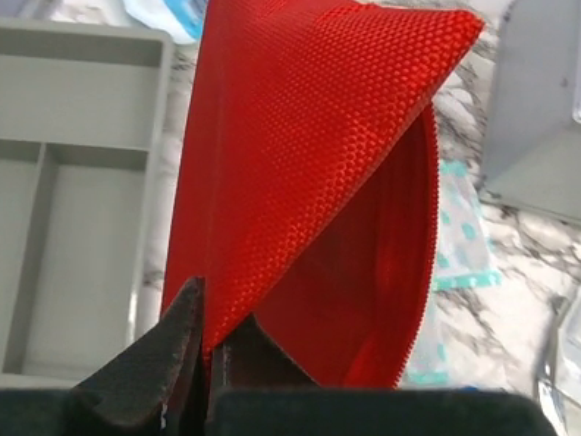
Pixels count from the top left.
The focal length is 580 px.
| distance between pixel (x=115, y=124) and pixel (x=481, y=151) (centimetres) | 26 |
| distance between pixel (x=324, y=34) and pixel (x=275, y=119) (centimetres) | 2 |
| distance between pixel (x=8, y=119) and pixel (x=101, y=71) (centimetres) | 7 |
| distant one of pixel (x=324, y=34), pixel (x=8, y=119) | pixel (x=8, y=119) |
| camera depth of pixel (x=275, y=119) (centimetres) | 11 |
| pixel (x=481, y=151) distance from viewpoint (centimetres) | 42 |
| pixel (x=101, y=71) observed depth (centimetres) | 40 |
